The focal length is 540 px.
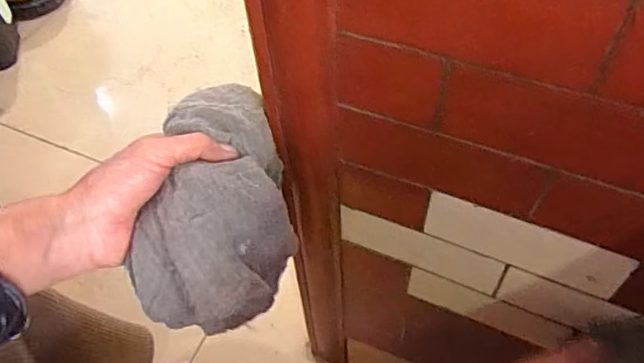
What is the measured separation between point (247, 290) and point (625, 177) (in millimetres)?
230

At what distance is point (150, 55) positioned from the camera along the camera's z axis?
118.2cm

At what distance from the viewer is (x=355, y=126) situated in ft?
1.219

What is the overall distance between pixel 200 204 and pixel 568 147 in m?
0.219

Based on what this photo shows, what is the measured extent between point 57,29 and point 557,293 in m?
1.194

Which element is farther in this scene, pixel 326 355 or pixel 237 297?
pixel 326 355

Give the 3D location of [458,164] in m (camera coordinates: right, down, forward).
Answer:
(0.090, -0.011, 0.355)

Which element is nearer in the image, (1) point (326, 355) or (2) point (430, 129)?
(2) point (430, 129)

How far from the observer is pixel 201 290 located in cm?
32.0

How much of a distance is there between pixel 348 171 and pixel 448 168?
0.083 m

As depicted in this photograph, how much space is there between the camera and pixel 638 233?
1.084 ft

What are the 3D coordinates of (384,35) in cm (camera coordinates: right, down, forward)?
(3.5, -8.1, 30.1)

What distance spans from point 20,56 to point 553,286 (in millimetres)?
1180

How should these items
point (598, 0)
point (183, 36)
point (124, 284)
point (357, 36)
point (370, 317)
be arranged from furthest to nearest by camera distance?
point (183, 36), point (124, 284), point (370, 317), point (357, 36), point (598, 0)

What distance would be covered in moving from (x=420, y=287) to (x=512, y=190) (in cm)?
18.6

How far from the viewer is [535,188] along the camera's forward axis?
1.114 ft

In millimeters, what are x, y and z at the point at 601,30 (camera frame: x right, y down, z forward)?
(128, -69, 247)

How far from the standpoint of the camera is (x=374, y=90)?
33.8cm

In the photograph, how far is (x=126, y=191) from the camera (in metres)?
0.337

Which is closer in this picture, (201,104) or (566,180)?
(566,180)

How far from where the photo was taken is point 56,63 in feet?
3.858

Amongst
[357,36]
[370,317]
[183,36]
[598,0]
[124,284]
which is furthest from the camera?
[183,36]

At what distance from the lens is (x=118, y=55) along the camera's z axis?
1194mm
